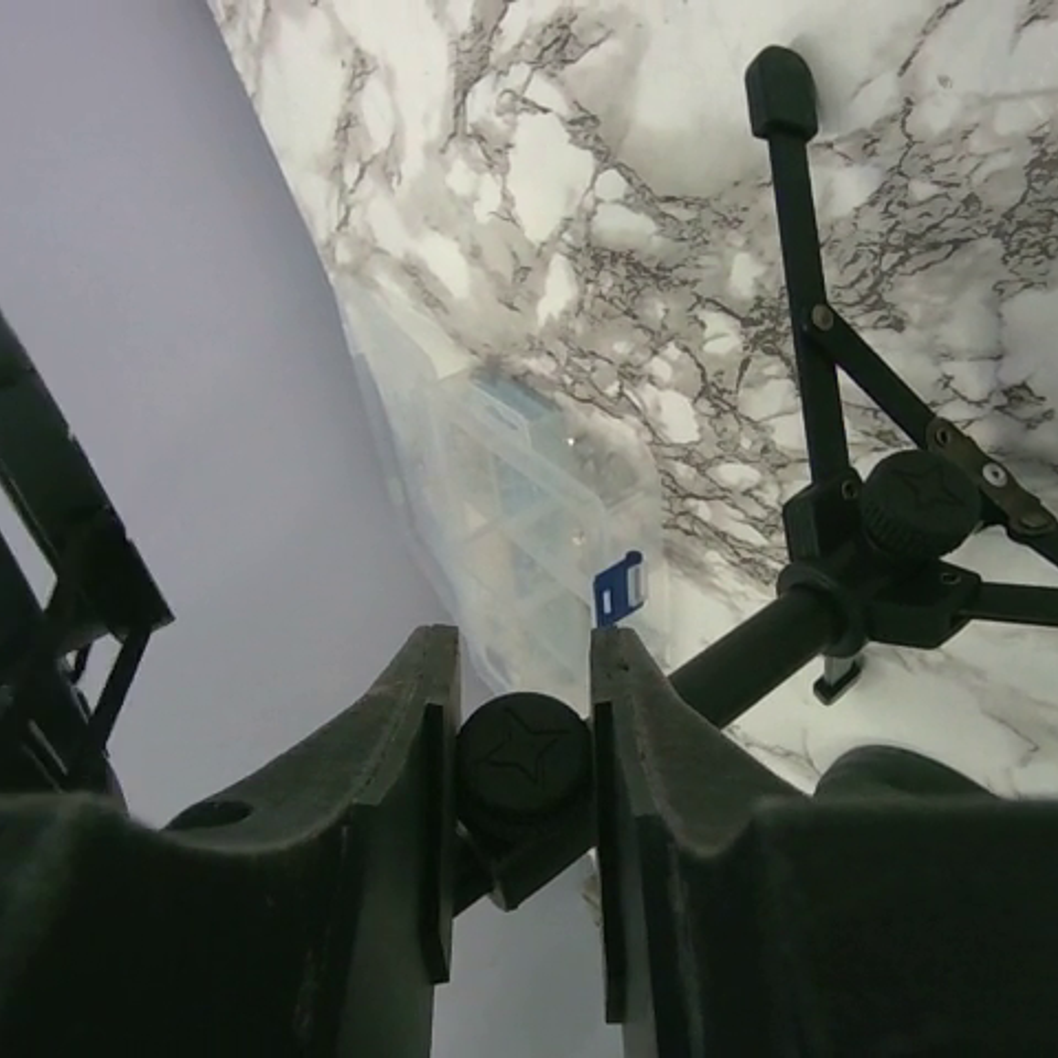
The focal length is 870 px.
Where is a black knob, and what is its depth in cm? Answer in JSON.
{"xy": [920, 505], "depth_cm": 17.1}
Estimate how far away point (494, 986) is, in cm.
67.8
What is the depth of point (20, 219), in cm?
49.7
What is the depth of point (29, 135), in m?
0.498
